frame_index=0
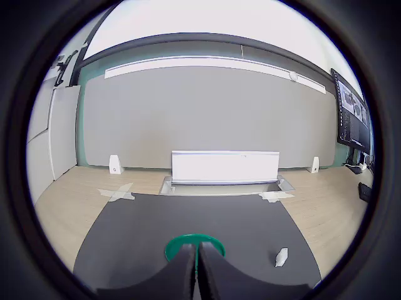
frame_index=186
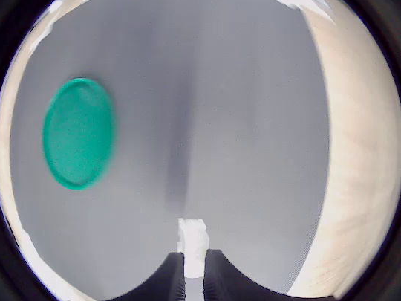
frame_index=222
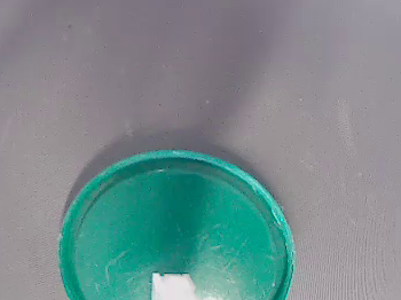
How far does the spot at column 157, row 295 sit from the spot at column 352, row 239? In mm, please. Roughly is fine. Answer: Approx. 81 millimeters.
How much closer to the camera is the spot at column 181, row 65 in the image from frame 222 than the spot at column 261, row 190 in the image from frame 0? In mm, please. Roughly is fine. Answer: 374 millimeters.
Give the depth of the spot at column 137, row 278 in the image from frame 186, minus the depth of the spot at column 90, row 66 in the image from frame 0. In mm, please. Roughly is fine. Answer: -303 millimeters.
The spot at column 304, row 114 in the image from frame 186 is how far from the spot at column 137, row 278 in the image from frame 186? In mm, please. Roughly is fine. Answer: Approx. 180 millimeters.
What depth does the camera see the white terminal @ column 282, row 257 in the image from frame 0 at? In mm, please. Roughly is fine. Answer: Approx. 173 millimeters.
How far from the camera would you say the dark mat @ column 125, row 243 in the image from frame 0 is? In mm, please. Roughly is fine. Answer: Approx. 220 millimeters.
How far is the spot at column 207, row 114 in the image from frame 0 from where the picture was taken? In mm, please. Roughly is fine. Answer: Approx. 470 millimeters.
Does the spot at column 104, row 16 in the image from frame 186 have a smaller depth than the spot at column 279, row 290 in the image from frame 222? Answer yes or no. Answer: No.
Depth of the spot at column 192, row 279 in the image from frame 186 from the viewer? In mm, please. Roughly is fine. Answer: Approx. 128 millimeters.
